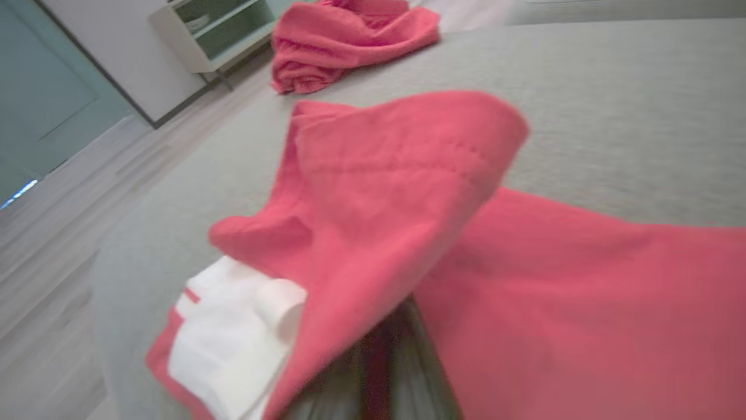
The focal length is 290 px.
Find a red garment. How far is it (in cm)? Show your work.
Position in the image: (338, 35)
Edges: (273, 48), (433, 43)
Size in the image = sqrt((433 - 273)^2 + (48 - 43)^2) = 160 px
Real size: about 16.7 cm
Distance = focal length * real size / size in the image = 290 * 16.7 / 160 = 30.3 cm
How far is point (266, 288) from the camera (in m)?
0.125
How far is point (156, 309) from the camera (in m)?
0.203
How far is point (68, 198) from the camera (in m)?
1.662
